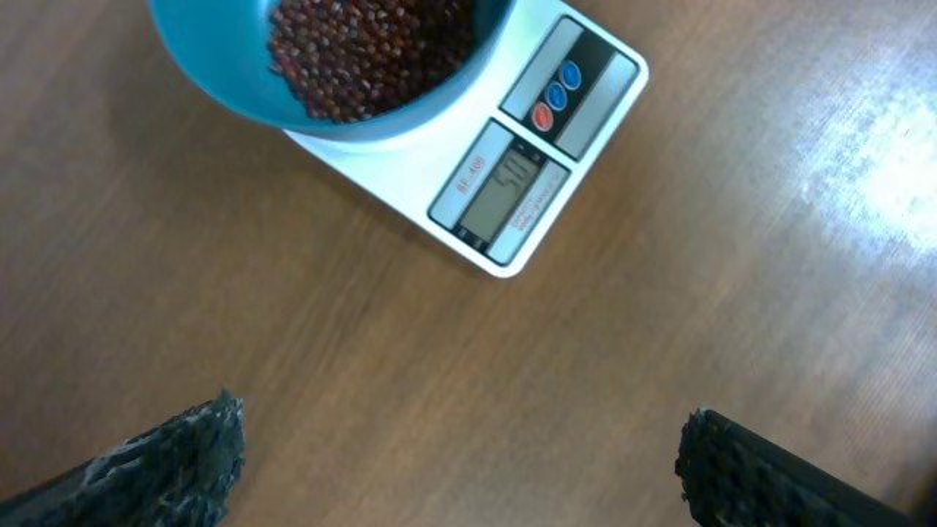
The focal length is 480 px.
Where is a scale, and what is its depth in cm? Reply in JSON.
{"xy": [479, 174], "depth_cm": 27.1}
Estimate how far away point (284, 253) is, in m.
0.299
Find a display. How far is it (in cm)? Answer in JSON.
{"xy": [513, 177], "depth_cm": 27.1}
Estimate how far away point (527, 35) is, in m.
0.272
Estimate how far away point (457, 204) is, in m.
0.271
